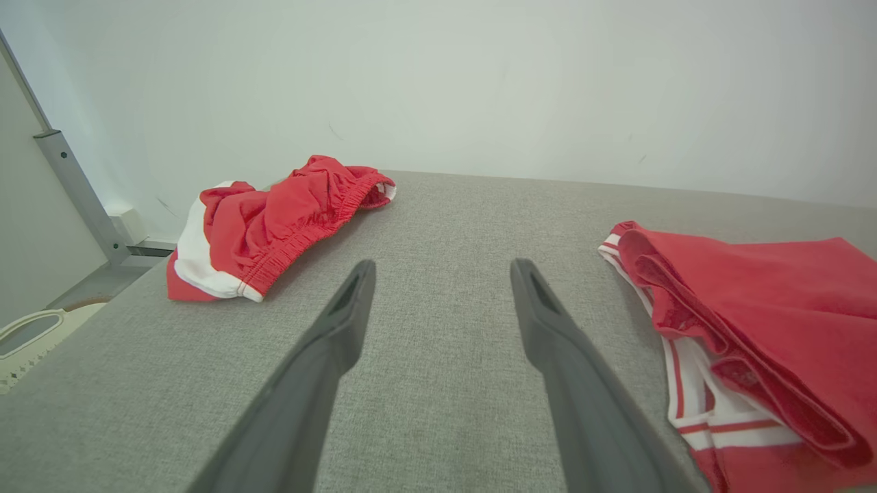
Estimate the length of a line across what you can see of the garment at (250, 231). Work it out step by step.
Physical size: about 21.0 cm
Endpoints: (168, 294), (340, 163)
Size in the image = sqrt((340 - 168)^2 + (294 - 163)^2) = 216 px
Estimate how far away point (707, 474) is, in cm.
16.1
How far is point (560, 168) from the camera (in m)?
0.617
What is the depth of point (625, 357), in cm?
21.2
